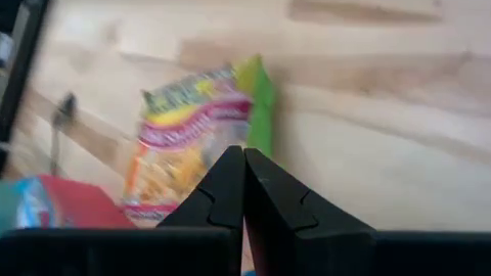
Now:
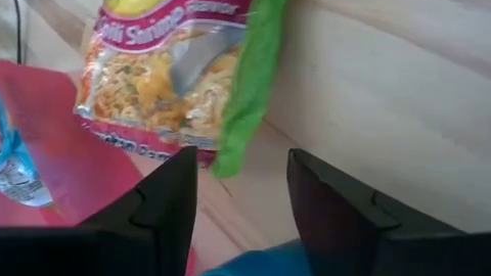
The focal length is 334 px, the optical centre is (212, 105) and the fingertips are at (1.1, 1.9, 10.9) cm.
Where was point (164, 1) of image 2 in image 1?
[193, 113]
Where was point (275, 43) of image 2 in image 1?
[268, 131]
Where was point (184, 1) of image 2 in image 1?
[208, 112]
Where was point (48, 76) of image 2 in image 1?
[86, 186]
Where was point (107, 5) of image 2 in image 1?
[149, 120]
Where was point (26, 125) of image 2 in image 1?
[72, 222]
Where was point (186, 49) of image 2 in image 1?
[214, 140]
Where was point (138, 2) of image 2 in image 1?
[174, 116]
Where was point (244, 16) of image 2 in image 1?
[248, 118]
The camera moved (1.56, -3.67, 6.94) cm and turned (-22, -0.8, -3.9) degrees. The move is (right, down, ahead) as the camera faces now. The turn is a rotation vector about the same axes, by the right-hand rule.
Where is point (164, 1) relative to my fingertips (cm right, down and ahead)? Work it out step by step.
Same point in image 1: (193, 113)
Lens distortion: small
With the camera's turn undone = (193, 113) rotated by (22, 0.8, 3.9) degrees = (201, -22)
Shift in x = 201 - 164 = 37 px
Pixels from centre = 201 - 212 = -11 px
Depth = (focal length × move right - pixels from centre × move ahead) / shift = (334 × 1.56 - (-11) × 6.94) / 37 = (521.04 - (-76.34)) / 37 = 597.38 / 37 = 16.1 cm
Right of the camera = (x - centre x) × depth / focal length = (164 - 212) × 16.1 / 334 = -2.3 cm
Down from the camera = (y - centre y) × depth / focal length = (1 - 105) × 16.1 / 334 = -5.0 cm
Offset = (right, down, depth) - fingertips = (-2.3, -5.0, 16.1) - (1.1, 1.9, 10.9) = (-3.4, -6.9, 5.2) cm
If I closed now, would that point be between the fingertips? no
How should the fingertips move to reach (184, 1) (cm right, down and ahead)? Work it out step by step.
Same point in image 1: (208, 112)
Lens distortion: small
With the camera's turn undone = (208, 112) rotated by (22, 0.8, 3.9) degrees = (217, -22)
Shift in x = 217 - 184 = 33 px
Pixels from centre = 217 - 212 = 5 px
Depth = (focal length × move right - pixels from centre × move ahead) / shift = (334 × 1.56 - 5 × 6.94) / 33 = (521.04 - 34.7) / 33 = 486.34 / 33 = 14.7 cm
Right of the camera = (x - centre x) × depth / focal length = (184 - 212) × 14.7 / 334 = -1.2 cm
Down from the camera = (y - centre y) × depth / focal length = (1 - 105) × 14.7 / 334 = -4.6 cm
Offset = (right, down, depth) - fingertips = (-1.2, -4.6, 14.7) - (1.1, 1.9, 10.9) = (-2.3, -6.5, 3.8) cm
If I closed now, would that point be between the fingertips? no
